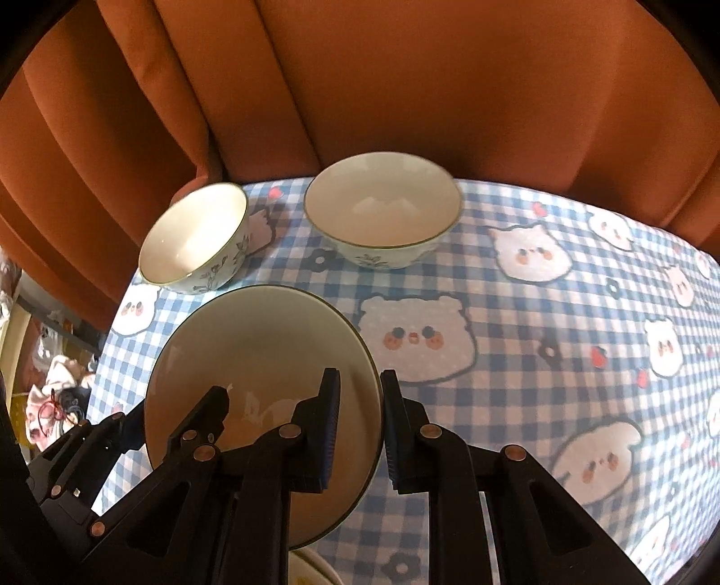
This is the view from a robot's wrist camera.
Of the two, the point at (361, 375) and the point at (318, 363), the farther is the point at (318, 363).
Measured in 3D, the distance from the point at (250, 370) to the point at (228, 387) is 1.9 cm.
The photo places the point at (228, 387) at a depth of 14.5 cm.
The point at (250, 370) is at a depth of 14.6 cm.
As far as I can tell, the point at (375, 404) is 10.0 cm from the camera.
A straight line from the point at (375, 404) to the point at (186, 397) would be 11.0 cm long.
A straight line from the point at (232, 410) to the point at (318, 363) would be 6.5 cm long.
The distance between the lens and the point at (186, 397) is 13.0 cm.
